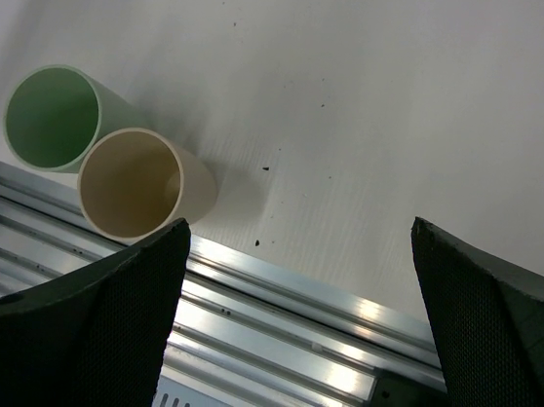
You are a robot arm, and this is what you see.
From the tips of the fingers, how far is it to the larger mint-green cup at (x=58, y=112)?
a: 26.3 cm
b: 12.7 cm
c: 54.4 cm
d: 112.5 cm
a: 26.3 cm
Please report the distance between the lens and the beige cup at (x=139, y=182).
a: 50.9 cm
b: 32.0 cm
b: 32.0 cm
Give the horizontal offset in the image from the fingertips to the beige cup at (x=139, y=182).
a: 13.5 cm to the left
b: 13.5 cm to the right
a: 13.5 cm to the left
